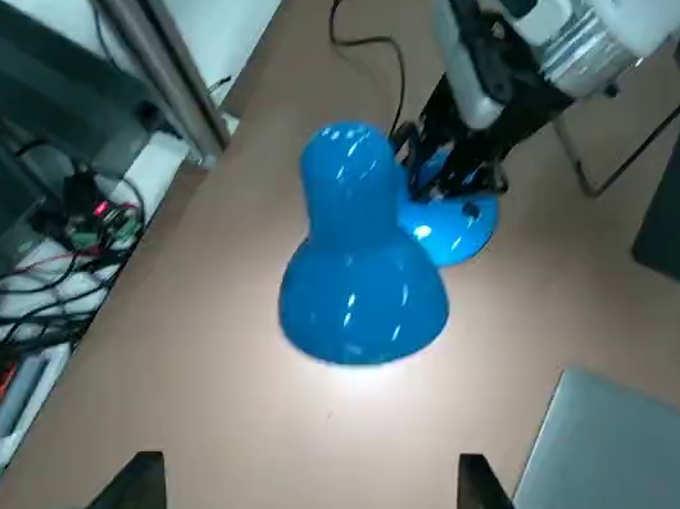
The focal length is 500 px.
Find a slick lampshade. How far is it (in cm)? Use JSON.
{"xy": [362, 273], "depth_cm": 28.7}
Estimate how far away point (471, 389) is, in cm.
54.6
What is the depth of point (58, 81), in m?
0.59
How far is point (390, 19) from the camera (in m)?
0.64
